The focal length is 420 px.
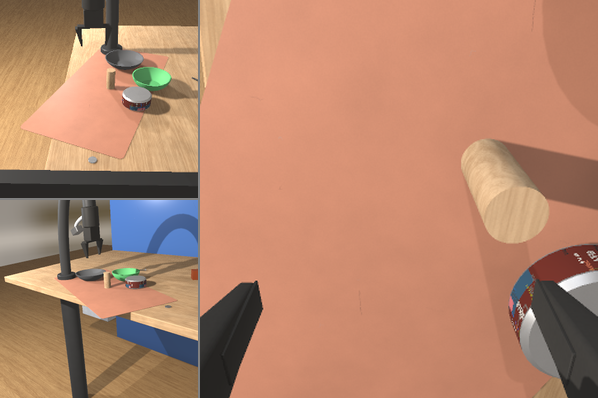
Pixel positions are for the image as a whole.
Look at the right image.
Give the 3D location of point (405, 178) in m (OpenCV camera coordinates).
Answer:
(0.003, -0.012, 0.241)

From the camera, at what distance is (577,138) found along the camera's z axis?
0.234m

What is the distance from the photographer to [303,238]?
25.6cm

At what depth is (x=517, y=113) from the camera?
8.92 inches

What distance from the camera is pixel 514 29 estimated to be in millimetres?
209

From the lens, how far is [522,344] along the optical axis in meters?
0.255

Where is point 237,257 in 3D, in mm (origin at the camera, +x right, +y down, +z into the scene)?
(-101, 36, 261)

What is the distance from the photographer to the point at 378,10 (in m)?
0.203

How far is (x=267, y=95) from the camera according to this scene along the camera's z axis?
21.9 centimetres

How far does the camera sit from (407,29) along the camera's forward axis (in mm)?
207

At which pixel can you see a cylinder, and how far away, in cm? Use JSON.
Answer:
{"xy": [504, 192], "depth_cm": 17.6}
